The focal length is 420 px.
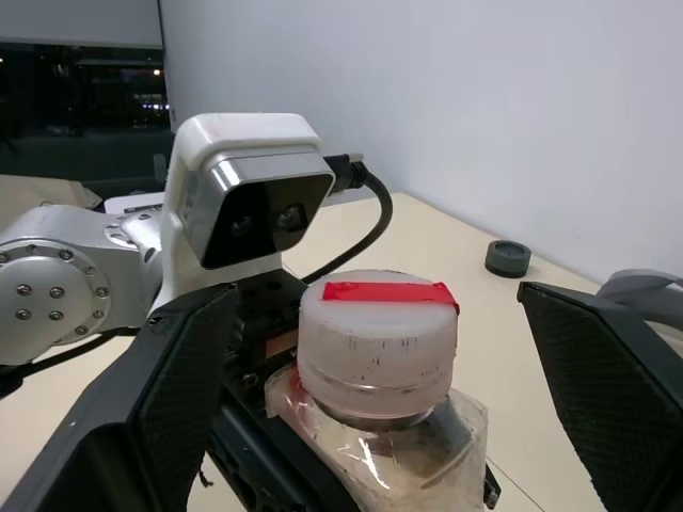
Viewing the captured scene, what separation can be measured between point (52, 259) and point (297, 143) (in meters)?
0.122

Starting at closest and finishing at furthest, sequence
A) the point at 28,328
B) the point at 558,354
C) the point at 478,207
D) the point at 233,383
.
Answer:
the point at 558,354, the point at 233,383, the point at 28,328, the point at 478,207

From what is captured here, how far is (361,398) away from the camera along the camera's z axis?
0.091m

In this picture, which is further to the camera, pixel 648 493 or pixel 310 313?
pixel 310 313

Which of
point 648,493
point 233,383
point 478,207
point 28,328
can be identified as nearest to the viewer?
point 648,493

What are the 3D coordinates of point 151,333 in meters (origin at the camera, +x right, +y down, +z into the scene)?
(-0.033, 0.013, 0.073)

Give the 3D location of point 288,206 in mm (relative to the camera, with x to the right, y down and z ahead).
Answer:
(-15, -17, 131)

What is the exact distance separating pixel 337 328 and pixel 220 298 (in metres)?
0.026

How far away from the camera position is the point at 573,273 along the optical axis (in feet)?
2.036

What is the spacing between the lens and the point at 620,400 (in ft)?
0.221

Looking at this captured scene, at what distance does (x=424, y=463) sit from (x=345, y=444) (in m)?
0.018

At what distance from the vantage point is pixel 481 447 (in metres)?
0.104

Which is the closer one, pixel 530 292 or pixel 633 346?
pixel 633 346

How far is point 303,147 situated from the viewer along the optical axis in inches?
5.10

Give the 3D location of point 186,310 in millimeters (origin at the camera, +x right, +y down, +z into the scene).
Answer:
(-29, 10, 79)

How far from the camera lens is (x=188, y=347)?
7.3cm

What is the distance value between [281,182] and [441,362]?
65 mm

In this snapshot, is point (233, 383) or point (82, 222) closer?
point (233, 383)

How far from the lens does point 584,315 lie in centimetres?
7.8

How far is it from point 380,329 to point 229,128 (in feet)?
0.229

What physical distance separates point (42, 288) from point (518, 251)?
58.1 centimetres

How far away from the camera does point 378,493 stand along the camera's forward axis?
91 millimetres

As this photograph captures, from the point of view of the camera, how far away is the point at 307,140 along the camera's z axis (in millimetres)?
131
